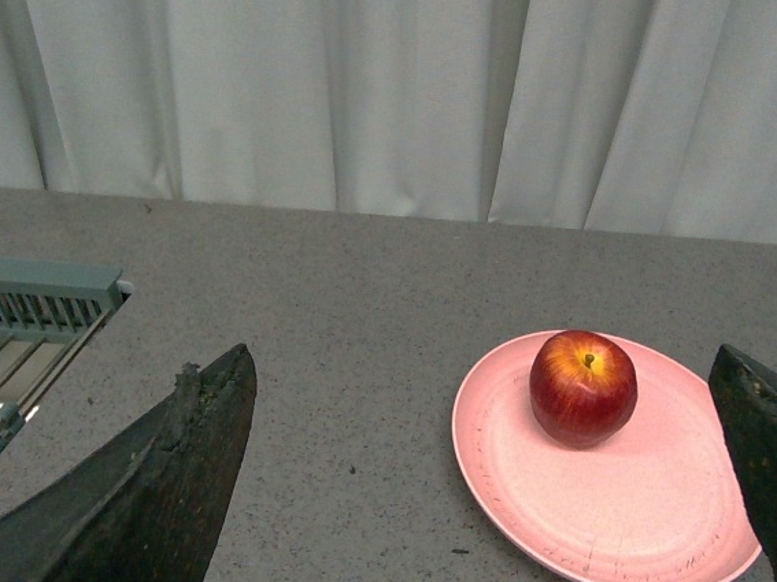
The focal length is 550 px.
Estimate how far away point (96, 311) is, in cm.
57.0
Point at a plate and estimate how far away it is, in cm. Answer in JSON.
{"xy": [606, 503], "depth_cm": 37.8}
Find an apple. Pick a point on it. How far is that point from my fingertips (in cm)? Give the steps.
Where the fingertips would meet: at (482, 361), depth ≈ 10.2 cm
Apple: at (581, 388), depth ≈ 38.1 cm
Forward = object depth − fingertip depth = 38.1 − 10.2 = 27.9 cm
Right of the fingertips ≈ 9.8 cm
Down from the fingertips ≈ 6.9 cm
Total distance = √(forward² + right² + down²) = √(27.9² + 9.8² + 6.9²) = 30.4 cm
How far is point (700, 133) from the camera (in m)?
0.642
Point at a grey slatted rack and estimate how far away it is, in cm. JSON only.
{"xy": [37, 317], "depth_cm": 57.6}
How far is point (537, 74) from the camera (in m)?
0.597
